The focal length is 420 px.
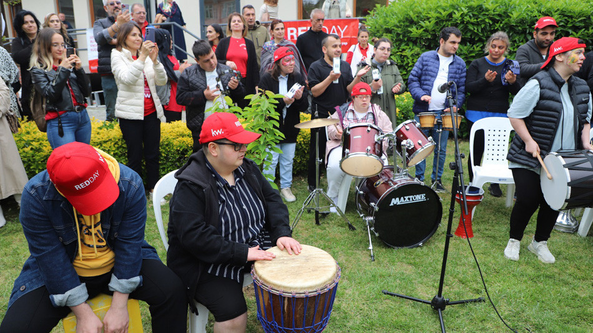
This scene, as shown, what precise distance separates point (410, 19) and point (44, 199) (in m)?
7.92

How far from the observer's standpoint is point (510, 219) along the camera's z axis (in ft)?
14.2

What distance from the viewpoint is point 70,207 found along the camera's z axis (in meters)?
2.30

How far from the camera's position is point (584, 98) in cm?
403

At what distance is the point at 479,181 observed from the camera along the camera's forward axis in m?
5.08

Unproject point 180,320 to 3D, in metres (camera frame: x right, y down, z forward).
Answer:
(-0.73, 0.98, 2.69)

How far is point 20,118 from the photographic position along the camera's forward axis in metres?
5.53

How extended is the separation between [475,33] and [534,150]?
16.2 ft

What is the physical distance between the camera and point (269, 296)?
2.47m

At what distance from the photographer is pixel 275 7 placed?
850 centimetres

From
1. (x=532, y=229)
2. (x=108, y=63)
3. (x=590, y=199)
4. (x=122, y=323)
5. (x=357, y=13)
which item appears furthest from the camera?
(x=357, y=13)

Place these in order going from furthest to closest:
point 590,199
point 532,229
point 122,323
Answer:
point 532,229 > point 590,199 > point 122,323

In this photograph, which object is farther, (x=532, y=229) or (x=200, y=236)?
(x=532, y=229)

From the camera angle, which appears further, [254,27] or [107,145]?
[254,27]

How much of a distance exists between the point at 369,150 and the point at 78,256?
2889 mm

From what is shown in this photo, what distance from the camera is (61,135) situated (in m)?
4.73

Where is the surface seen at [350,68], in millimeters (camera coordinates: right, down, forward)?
(789, -1436, 6195)

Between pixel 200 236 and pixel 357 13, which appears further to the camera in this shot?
pixel 357 13

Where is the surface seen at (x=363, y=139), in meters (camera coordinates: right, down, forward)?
(0.71, -0.29, 4.48)

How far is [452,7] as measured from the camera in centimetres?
812

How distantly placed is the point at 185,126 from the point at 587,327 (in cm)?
517

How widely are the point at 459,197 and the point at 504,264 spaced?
0.77 meters

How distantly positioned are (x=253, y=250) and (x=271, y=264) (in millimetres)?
153
